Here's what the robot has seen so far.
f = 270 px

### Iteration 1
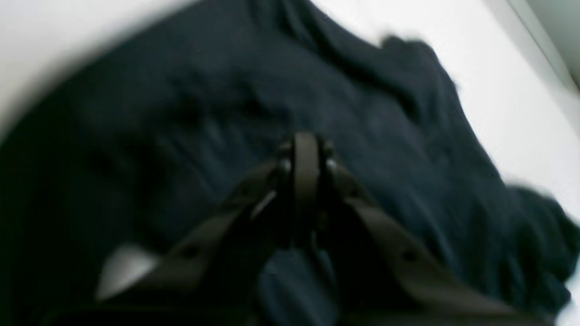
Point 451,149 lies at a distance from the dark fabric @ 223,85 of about 0.242 metres.
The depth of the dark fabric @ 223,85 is 0.183 metres.
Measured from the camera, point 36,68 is 0.140 metres away.
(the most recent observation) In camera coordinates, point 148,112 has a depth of 0.160 metres.

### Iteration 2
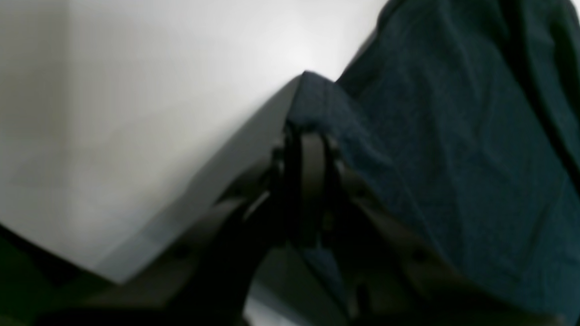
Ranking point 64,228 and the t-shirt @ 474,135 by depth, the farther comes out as the t-shirt @ 474,135.
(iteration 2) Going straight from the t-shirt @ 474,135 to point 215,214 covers 0.216 metres.
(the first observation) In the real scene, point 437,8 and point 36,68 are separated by 0.366 metres, point to point.
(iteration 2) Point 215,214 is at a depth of 0.075 metres.
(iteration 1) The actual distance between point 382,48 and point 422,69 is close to 0.053 metres.
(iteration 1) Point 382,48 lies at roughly 0.255 metres from the camera.
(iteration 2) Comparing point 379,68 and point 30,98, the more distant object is point 379,68.
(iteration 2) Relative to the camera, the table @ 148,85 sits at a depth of 0.135 metres.
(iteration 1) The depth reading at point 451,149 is 0.284 metres.
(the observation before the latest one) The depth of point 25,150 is 0.133 metres.
